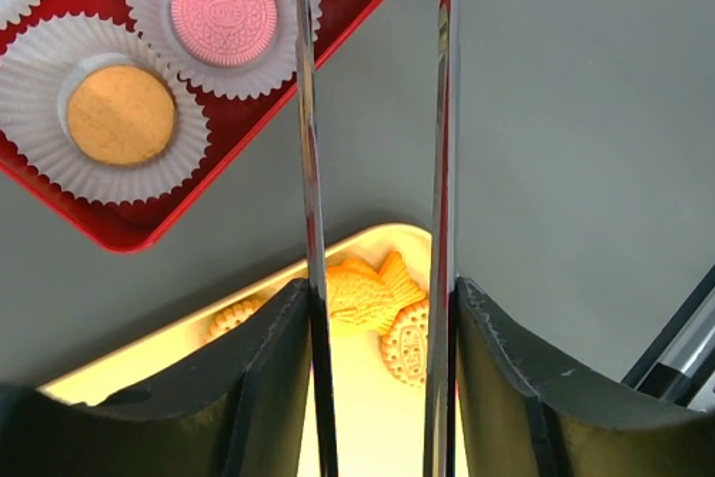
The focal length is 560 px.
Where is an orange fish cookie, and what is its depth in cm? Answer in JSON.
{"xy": [366, 297], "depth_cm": 27.3}
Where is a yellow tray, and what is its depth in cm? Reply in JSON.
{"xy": [378, 412], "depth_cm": 30.3}
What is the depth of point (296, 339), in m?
0.119
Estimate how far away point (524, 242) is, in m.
0.312
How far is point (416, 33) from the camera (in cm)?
27.4
